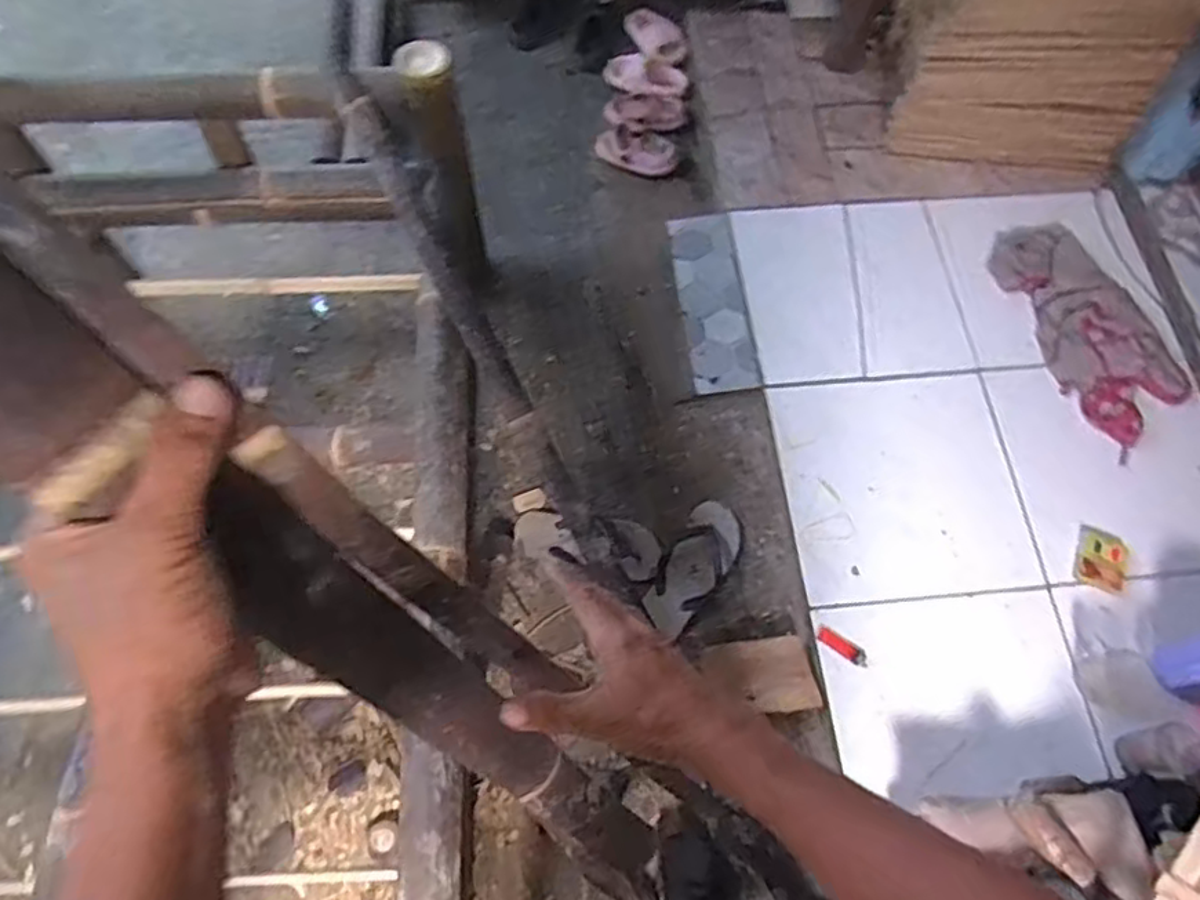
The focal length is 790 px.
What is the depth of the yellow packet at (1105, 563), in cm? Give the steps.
Edges: (1101, 529), (1101, 590)
Physical size ≈ 9.9 cm
Size in the image = 590 − 529 = 61 px
Distance = focal length × physical size ÷ size in the image = 790 × 9.9 ÷ 61 = 128.2 cm
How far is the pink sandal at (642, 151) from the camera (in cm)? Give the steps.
Edges: (596, 138), (678, 164)
Physical size ≈ 17.6 cm
Size in the image = √((678 − 596)² + (164 − 138)²) = 86 px
Distance = focal length × physical size ÷ size in the image = 790 × 17.6 ÷ 86 = 161.7 cm
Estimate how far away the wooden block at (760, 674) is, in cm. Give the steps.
Edges: (698, 666), (807, 650)
Physical size ≈ 17.1 cm
Size in the image = √((807 − 698)² + (666 − 650)²) = 110 px
Distance = focal length × physical size ÷ size in the image = 790 × 17.1 ÷ 110 = 122.8 cm
